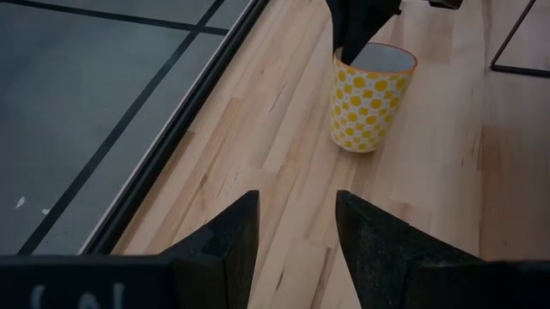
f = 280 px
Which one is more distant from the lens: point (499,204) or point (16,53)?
point (16,53)
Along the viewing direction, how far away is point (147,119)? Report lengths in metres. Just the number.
1.58
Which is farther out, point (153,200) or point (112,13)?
point (112,13)
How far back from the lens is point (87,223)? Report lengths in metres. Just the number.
1.28
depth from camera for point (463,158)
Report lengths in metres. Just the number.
0.34
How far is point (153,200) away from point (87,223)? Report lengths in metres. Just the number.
1.20
